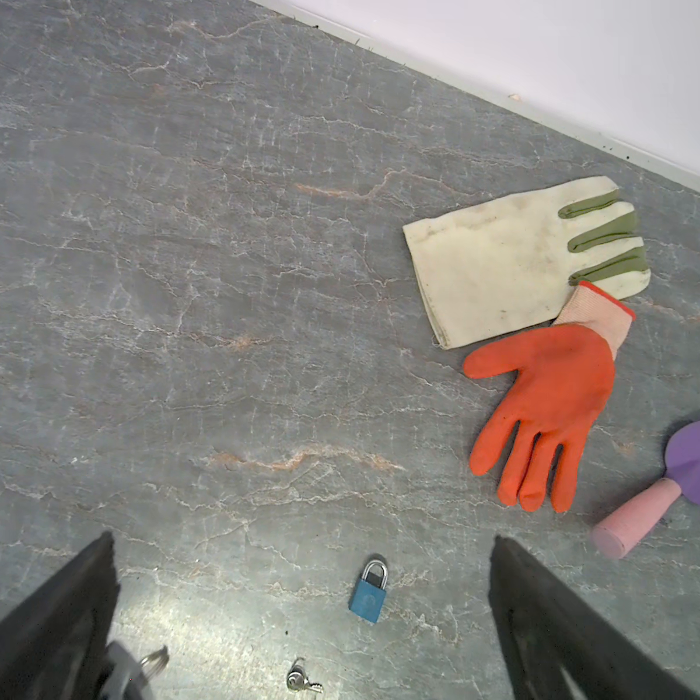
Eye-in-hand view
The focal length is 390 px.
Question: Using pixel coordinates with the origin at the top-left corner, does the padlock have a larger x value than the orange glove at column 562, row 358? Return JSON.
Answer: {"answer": "no"}

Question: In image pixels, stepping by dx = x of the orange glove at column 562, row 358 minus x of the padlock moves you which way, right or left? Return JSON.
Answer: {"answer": "right"}

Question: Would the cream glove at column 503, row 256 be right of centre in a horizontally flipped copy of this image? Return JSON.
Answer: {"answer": "no"}

